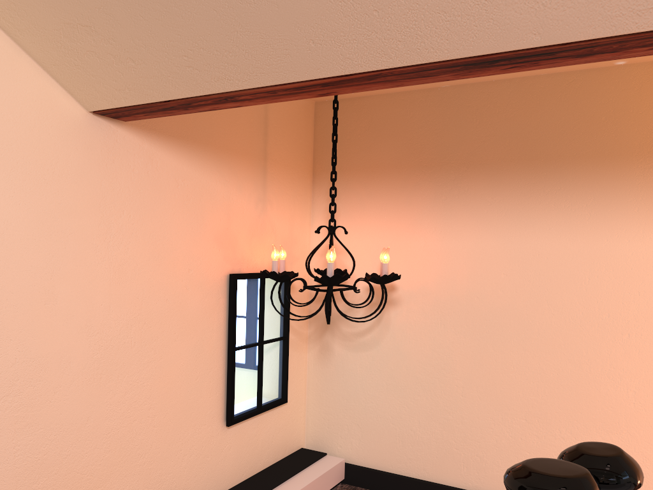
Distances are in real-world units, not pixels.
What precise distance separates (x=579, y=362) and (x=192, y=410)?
156 centimetres

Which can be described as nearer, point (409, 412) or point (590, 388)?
point (590, 388)

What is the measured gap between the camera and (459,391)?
2551mm

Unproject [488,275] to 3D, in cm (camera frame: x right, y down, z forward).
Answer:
(71, 4, 247)

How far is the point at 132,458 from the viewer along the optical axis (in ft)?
6.35

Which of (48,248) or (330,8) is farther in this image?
(48,248)

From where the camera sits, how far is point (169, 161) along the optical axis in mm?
2011

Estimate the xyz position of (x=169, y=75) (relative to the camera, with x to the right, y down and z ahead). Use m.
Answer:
(-0.41, -0.50, 1.46)

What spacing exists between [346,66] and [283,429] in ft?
6.45

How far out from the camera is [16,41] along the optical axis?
1.51 m

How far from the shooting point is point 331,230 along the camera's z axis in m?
2.28

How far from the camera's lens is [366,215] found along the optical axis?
9.01ft

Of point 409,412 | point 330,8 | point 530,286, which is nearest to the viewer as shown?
point 330,8

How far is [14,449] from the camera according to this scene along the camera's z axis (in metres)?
1.56

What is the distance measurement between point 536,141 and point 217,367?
1625mm

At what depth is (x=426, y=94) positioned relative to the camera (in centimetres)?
261

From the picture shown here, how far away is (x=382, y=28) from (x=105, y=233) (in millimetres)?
1089

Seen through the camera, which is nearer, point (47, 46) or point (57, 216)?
point (47, 46)

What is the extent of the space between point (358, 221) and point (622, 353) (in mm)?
1276

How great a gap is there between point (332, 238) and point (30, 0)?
1.32m

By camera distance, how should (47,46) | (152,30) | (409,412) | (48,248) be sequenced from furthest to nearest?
(409,412) > (48,248) > (47,46) > (152,30)

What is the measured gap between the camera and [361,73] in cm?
129

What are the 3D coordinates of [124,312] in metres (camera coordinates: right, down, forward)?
(-0.66, 0.15, 1.86)
